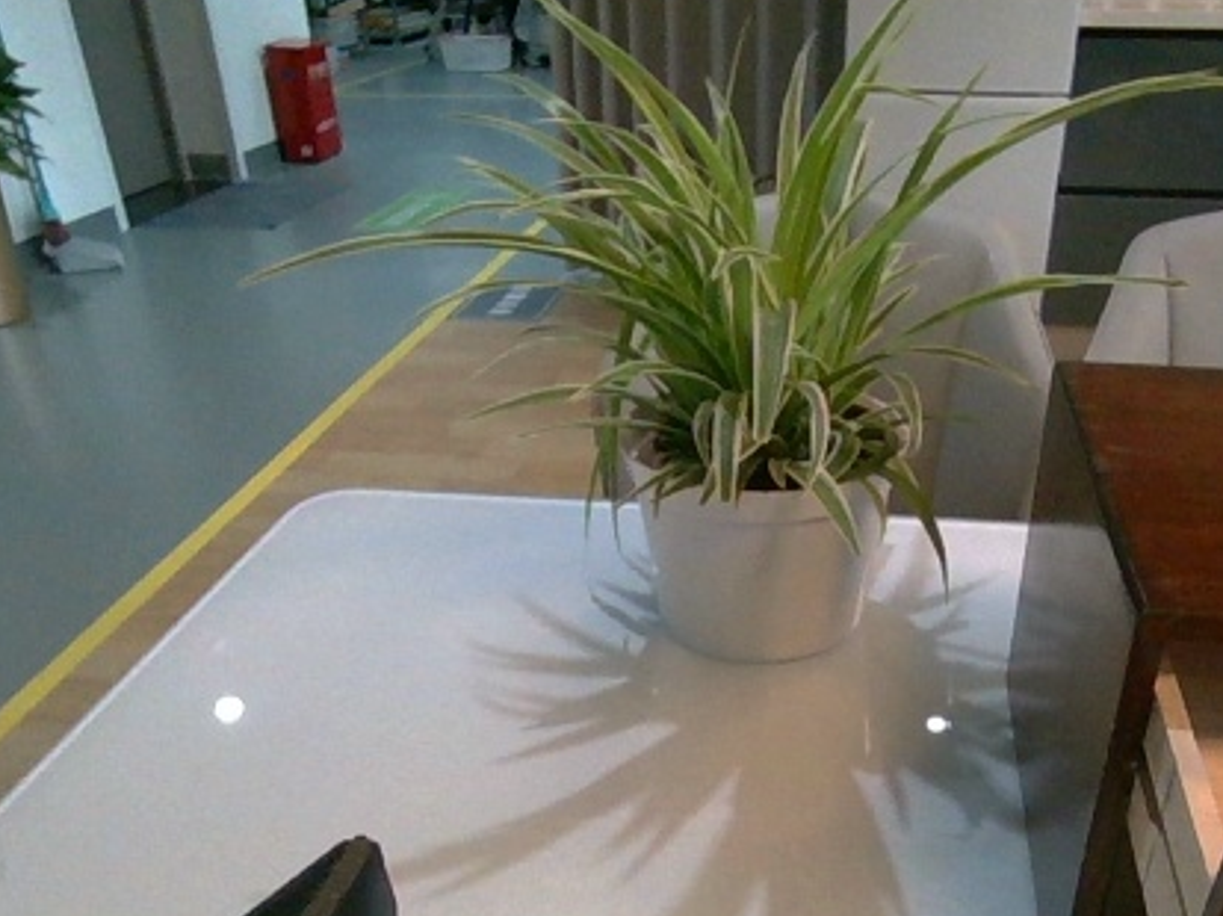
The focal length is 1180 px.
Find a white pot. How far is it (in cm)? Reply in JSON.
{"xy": [760, 580], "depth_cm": 70.6}
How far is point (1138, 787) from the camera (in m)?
0.426
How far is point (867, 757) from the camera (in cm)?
67.1
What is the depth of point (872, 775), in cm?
65.8
